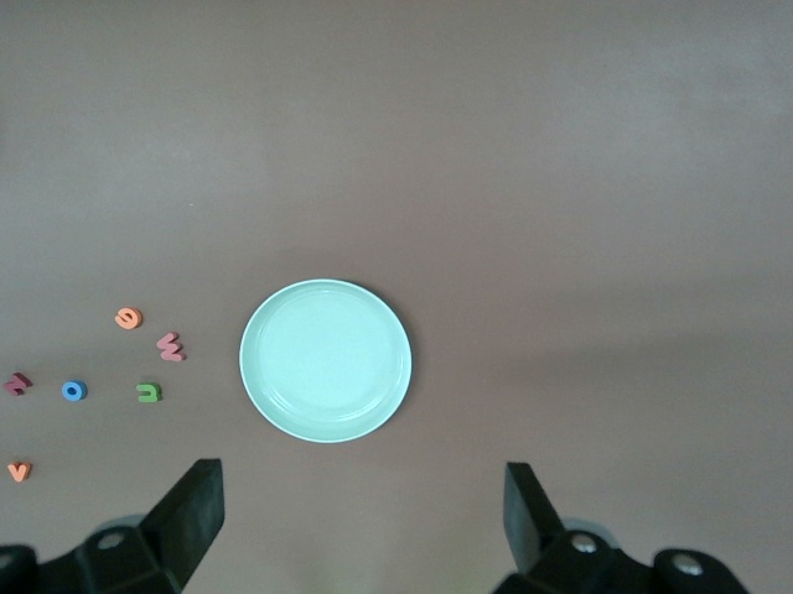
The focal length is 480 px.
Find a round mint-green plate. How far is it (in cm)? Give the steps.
Pixel: (326, 364)
Edge pixels: (240, 361), (410, 361)
Size in the image = 410 − 240 = 170 px
Actual size ≈ 19.8 cm
Depth = focal length × actual size / size in the image = 480 × 19.8 / 170 = 55.9 cm
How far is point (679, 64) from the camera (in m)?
0.506
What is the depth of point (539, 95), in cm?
51.5
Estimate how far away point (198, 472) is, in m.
0.136
